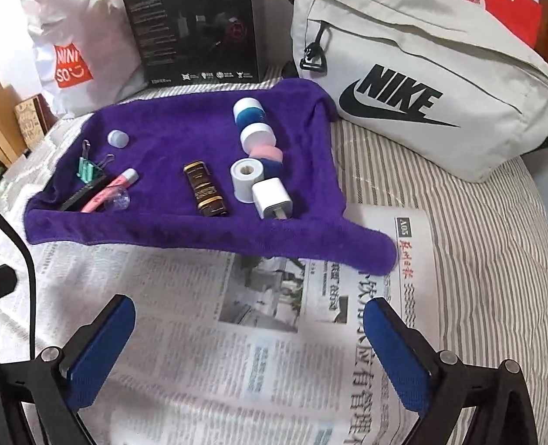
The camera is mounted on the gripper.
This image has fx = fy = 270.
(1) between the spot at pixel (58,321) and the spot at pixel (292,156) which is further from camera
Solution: The spot at pixel (292,156)
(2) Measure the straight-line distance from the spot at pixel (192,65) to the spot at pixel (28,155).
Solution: Roughly 556 mm
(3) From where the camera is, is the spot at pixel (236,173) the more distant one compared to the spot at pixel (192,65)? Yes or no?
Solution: No
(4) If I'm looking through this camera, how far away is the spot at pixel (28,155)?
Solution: Roughly 488 mm
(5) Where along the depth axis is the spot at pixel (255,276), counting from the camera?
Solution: Roughly 214 mm
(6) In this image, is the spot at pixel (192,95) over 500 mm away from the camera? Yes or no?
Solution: No
